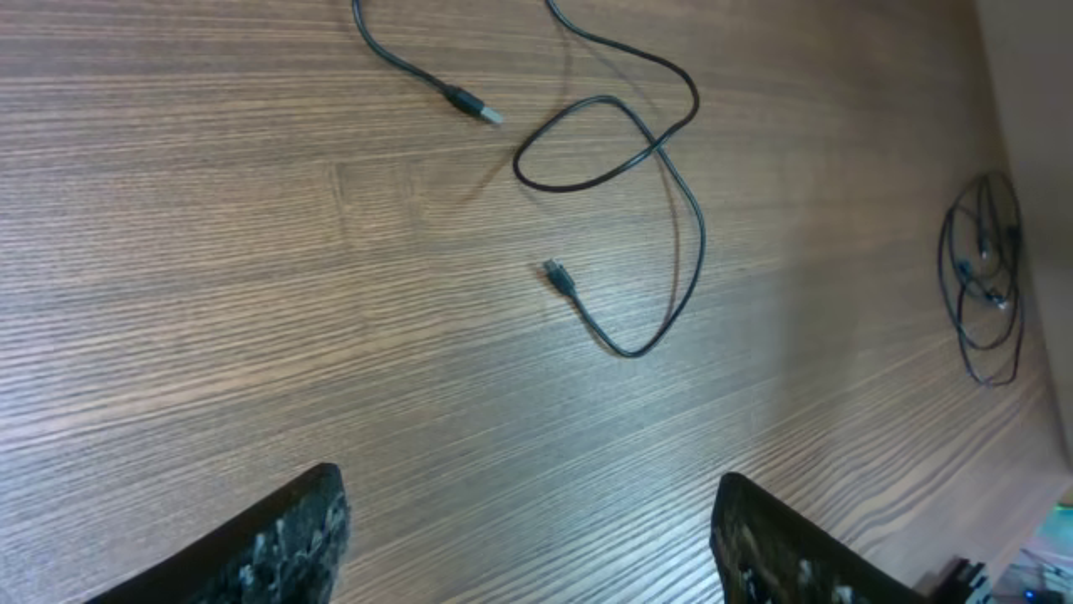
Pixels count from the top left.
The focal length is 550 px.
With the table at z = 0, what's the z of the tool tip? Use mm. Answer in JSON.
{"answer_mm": 182}

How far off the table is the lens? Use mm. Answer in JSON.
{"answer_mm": 266}

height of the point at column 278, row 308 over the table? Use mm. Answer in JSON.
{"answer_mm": 0}

